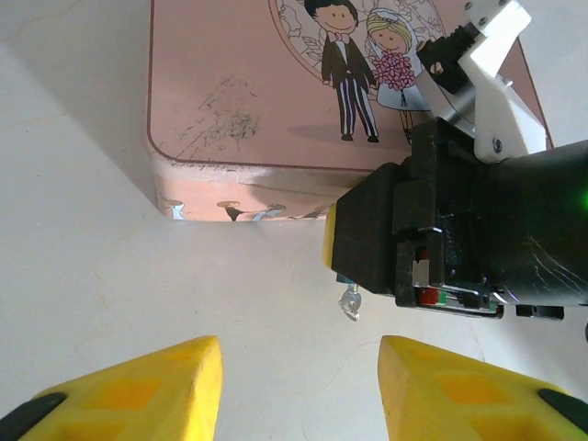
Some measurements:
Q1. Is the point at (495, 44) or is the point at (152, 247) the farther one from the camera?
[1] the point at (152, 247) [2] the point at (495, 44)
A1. 1

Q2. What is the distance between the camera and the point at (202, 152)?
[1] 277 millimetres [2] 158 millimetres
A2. 2

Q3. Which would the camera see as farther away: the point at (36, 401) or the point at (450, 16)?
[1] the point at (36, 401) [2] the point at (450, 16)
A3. 2

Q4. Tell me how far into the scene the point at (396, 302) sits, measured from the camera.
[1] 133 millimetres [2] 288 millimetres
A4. 1

